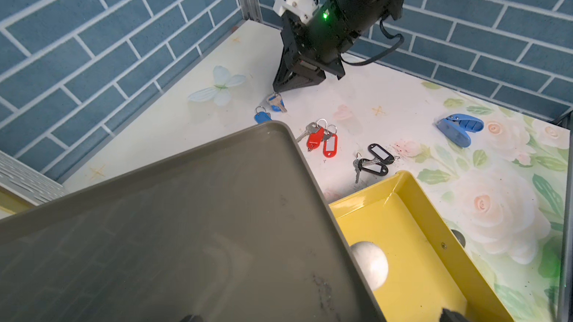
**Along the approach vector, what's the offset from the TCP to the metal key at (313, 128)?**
36.3 cm.

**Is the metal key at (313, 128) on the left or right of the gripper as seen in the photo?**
Left.

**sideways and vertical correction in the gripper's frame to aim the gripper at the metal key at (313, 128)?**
Left by 1.5 cm, then down by 3.8 cm.

